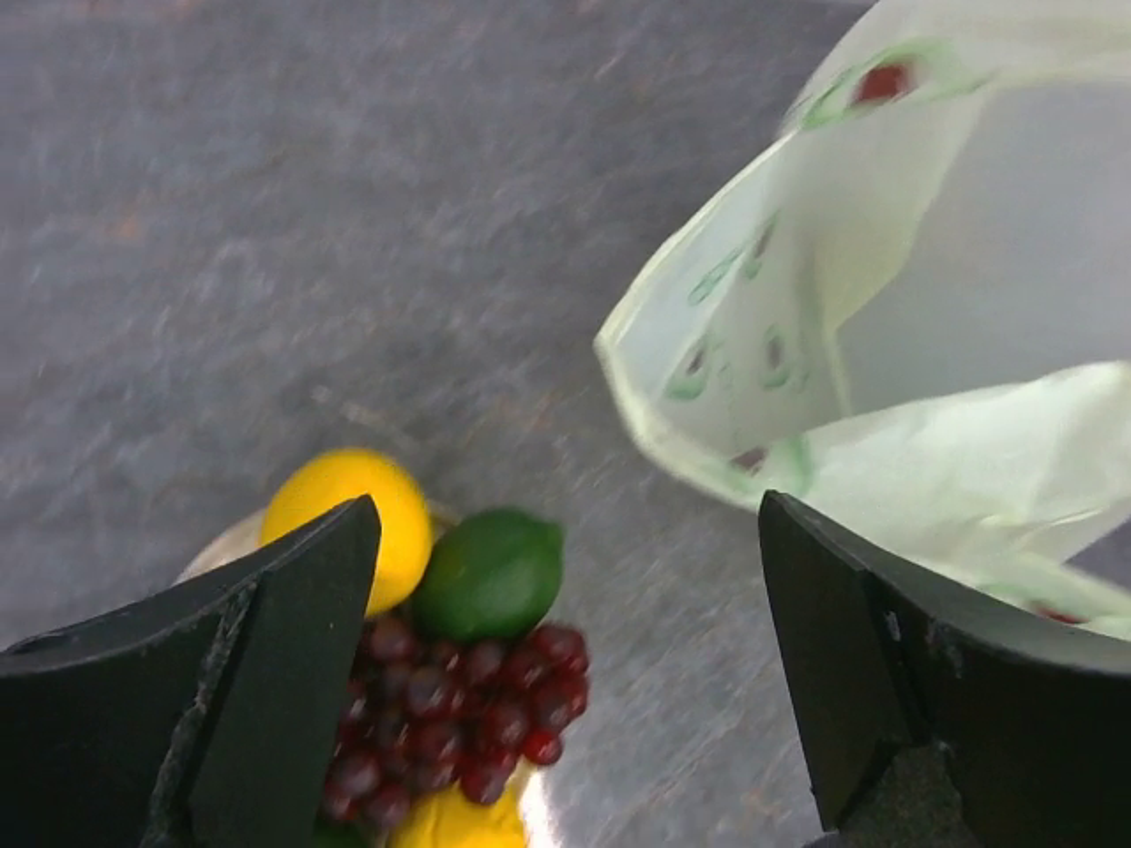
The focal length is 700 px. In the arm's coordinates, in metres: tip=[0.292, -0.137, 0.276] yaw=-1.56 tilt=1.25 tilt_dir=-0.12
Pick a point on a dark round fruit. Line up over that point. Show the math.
Dark round fruit: at (504, 725)
Going straight down, the gripper lands at: (411, 605)
Error right in the picture ≈ 0.038 m
Error up in the picture ≈ -0.053 m
Picture right, in the arm's axes = (cos(yaw), sin(yaw)) = (cos(-1.56), sin(-1.56)) = (0.011, -1.000)
Picture up, in the arm's axes = (-sin(yaw), cos(yaw)) = (1.000, 0.011)
Move = error right × picture right + error up × picture up = 0.038 × (0.011, -1.000) + (-0.053) × (1.000, 0.011) = (-0.053, -0.039) m
Target = tip + move = (0.292, -0.137) + (-0.053, -0.039) = (0.239, -0.176) m
Length of the move = √((-0.053)² + (-0.039)²) = 0.066 m
Already lined up (within 0.02 m)? 0.066 ≥ 0.02, so no
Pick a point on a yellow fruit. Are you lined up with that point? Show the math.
Yellow fruit: at (343, 476)
Going straight down, the gripper lands at: (411, 605)
Error right in the picture ≈ -0.039 m
Error up in the picture ≈ 0.055 m
Picture right, in the arm's axes = (cos(yaw), sin(yaw)) = (cos(-1.56), sin(-1.56)) = (0.011, -1.000)
Picture up, in the arm's axes = (-sin(yaw), cos(yaw)) = (1.000, 0.011)
Move = error right × picture right + error up × picture up = -0.039 × (0.011, -1.000) + 0.055 × (1.000, 0.011) = (0.055, 0.040) m
Target = tip + move = (0.292, -0.137) + (0.055, 0.040) = (0.347, -0.097) m
Length of the move = √(0.055² + 0.040²) = 0.068 m
Lined up (within 0.02 m)? 0.068 ≥ 0.02, so no
